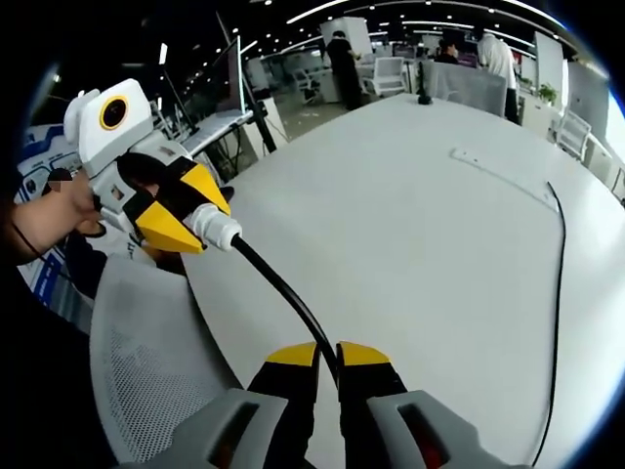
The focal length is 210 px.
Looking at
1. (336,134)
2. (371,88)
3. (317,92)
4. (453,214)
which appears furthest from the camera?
(317,92)

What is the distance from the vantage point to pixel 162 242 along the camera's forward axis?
0.099m

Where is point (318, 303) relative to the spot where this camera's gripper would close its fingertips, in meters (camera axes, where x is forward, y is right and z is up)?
(0.120, -0.007, -0.012)

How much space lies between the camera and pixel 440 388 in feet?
0.474

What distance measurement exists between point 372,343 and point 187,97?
5.507m

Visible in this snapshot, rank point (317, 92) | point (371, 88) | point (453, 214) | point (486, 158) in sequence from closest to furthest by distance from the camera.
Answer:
point (453, 214), point (486, 158), point (371, 88), point (317, 92)

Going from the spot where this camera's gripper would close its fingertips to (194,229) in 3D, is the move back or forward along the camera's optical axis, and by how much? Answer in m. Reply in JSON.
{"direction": "back", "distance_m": 0.022}

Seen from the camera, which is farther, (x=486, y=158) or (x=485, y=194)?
(x=486, y=158)

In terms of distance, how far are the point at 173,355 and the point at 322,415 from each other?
0.682 ft

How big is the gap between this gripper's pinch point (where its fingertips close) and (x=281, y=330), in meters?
0.127

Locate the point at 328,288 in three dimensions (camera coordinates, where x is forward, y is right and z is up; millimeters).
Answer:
(254, 9, -57)

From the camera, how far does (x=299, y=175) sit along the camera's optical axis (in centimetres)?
44.5

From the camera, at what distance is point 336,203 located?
35.2 centimetres

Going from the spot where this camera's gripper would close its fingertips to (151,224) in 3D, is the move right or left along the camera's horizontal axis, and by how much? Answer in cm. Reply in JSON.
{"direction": "left", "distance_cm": 10.5}

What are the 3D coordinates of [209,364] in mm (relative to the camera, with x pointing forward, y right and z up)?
(222, -157, -171)

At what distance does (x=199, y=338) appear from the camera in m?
0.253

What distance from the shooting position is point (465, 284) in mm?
207

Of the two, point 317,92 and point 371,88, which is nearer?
point 371,88

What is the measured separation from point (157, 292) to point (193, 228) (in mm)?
271

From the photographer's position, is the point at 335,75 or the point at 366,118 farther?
the point at 335,75

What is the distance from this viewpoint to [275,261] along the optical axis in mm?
303

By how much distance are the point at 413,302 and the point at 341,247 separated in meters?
0.125

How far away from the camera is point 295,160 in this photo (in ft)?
1.636

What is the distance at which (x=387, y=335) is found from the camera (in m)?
0.200

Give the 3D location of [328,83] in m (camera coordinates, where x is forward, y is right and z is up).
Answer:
(2.993, 0.136, 2.931)

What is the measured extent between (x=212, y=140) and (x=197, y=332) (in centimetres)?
44.5

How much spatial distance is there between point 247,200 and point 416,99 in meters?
0.890
